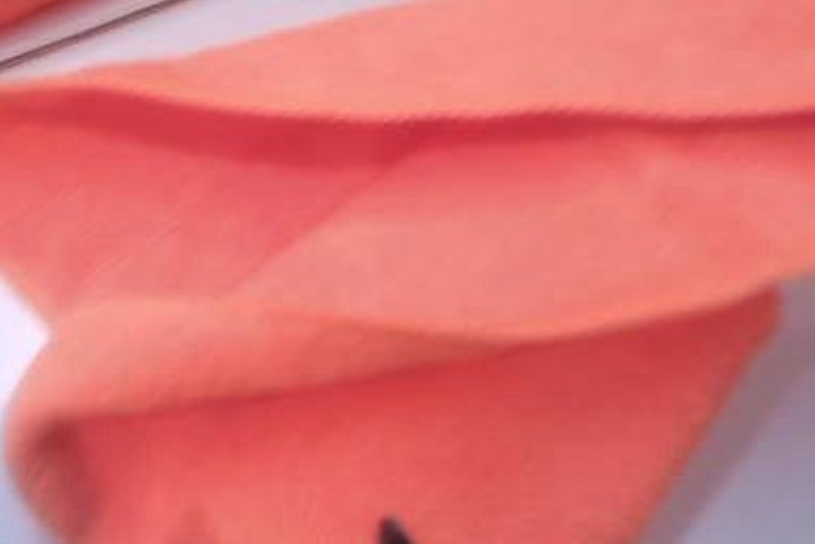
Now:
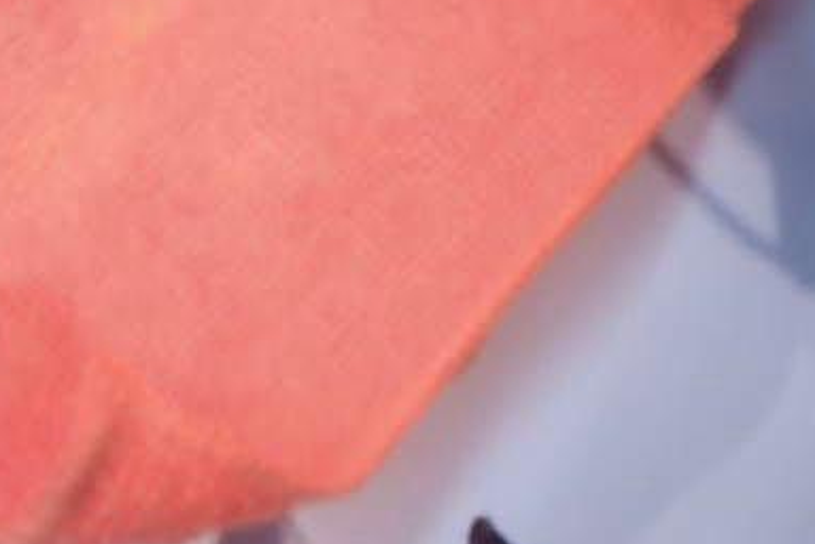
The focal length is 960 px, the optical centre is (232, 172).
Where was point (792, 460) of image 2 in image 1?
out of view
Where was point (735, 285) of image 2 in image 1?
out of view
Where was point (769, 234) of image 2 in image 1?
out of view
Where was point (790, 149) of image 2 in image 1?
out of view
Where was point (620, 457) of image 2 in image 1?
out of view
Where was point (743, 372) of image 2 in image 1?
out of view
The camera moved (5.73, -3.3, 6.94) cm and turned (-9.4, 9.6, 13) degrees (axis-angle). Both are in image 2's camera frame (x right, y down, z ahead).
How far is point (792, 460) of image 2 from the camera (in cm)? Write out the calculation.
Match in image 1: out of view, so can't triangulate
Depth by eye: about 18.9 cm
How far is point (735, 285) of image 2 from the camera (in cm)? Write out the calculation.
Match in image 1: out of view, so can't triangulate
Depth by eye: about 19.9 cm
